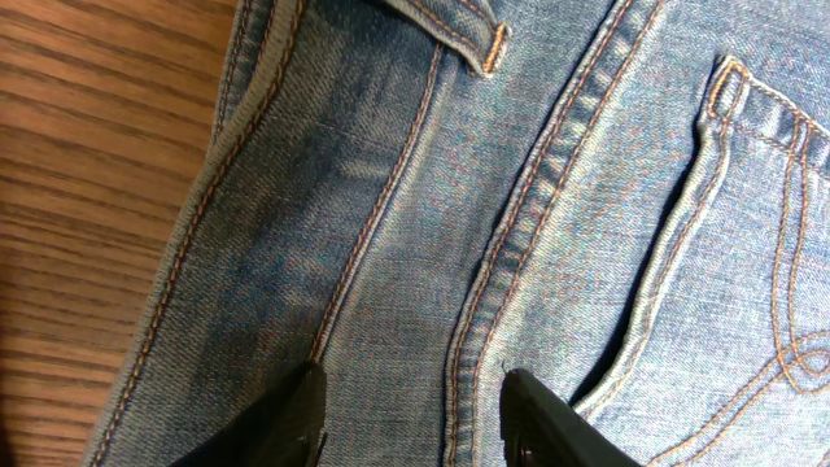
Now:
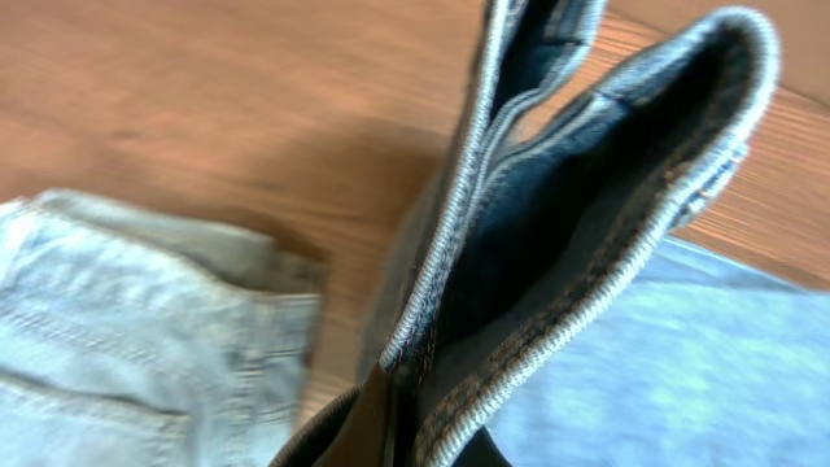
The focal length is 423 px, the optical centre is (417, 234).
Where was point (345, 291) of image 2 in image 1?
[96, 144]
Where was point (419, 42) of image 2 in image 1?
out of view
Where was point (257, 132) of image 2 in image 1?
out of view
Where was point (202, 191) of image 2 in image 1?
out of view
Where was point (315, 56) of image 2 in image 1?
out of view
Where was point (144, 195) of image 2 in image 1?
out of view
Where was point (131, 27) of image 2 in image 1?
out of view
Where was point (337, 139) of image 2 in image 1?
out of view
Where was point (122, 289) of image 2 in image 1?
out of view
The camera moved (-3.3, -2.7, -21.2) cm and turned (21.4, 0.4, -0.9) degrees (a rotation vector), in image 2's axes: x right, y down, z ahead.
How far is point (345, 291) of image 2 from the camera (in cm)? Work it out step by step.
Match in image 1: (96, 144)
Lens distortion: small
Corrected for the turn = (96, 144) rotated by (-21.4, -0.4, 0.9) degrees = (95, 299)
Disparity in x = 95 - 345 = -250 px
Pixels from centre = 95 - 417 = -322 px
Depth = (focal length * move right - pixels from centre * move ahead) / disparity = (423 * (-3.3) - (-322) * (-21.2)) / (-250) = (-1395.9 - 6826.4) / (-250) = -8222.3 / (-250) = 32.9 cm
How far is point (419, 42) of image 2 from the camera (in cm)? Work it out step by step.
Match in image 1: out of view, so can't triangulate
Estimated depth ≈ 35.2 cm
